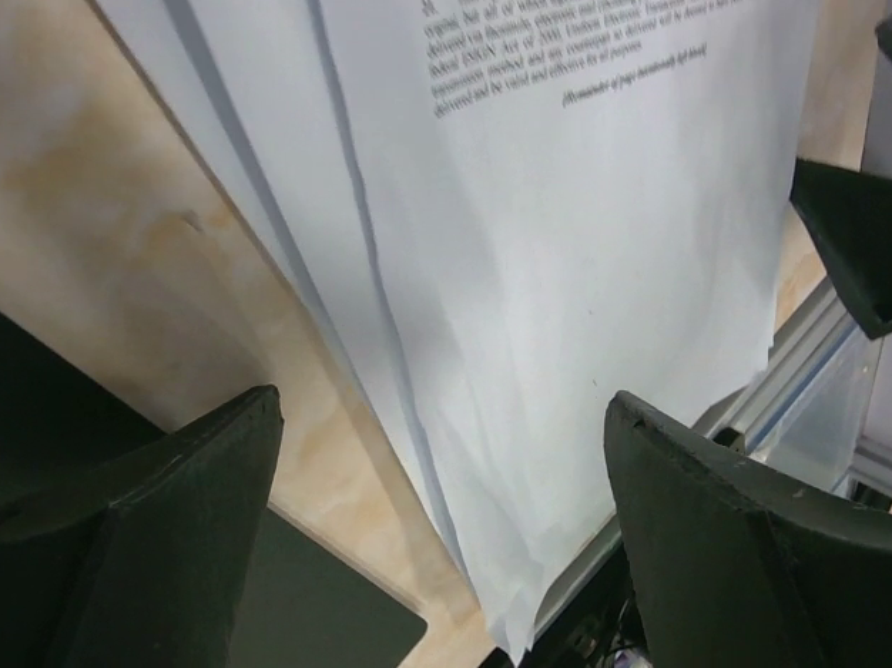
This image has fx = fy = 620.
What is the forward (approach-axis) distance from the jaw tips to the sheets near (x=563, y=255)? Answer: 6.7 centimeters.
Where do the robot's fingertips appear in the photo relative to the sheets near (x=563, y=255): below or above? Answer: Below.
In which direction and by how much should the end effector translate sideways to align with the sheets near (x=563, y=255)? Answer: 4.2 centimeters to the right.
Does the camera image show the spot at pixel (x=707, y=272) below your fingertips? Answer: No.
